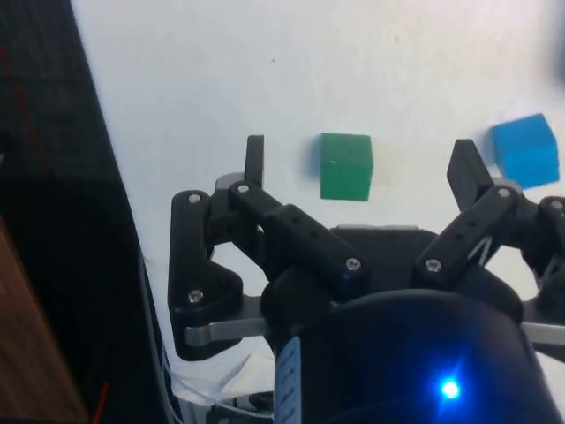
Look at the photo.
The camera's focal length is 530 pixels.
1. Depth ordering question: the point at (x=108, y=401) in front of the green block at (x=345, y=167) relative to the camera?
Nope
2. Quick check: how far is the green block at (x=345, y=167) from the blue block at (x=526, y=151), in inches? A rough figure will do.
7 inches
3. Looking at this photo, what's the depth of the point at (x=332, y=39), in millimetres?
490 millimetres
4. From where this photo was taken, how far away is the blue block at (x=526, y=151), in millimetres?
499 millimetres
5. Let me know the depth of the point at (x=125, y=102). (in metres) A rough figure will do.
0.55 metres
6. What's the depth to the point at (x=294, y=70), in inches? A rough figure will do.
20 inches
